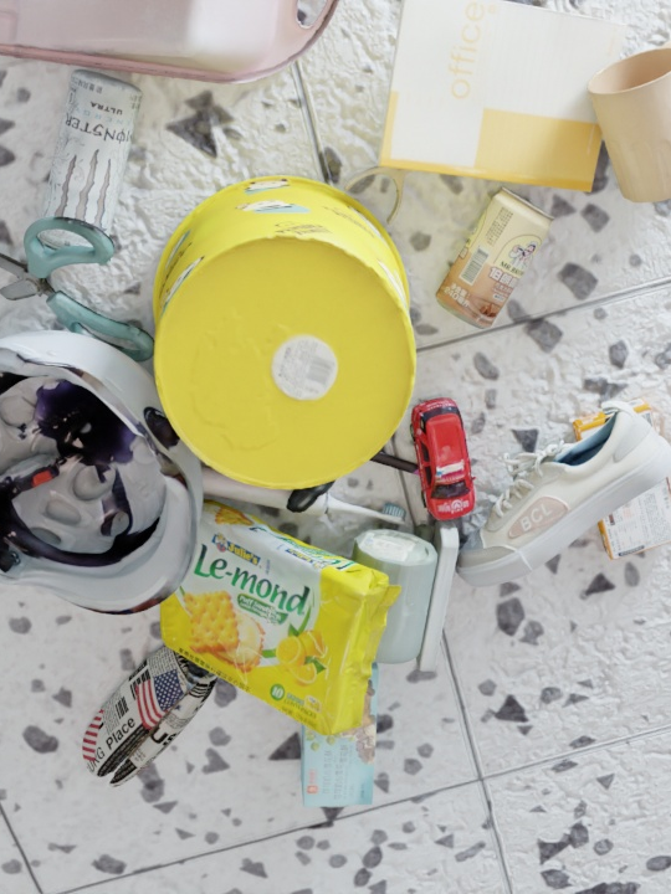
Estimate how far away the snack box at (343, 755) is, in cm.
118.3
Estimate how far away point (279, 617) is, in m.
1.026
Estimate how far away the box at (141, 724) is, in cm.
115.3
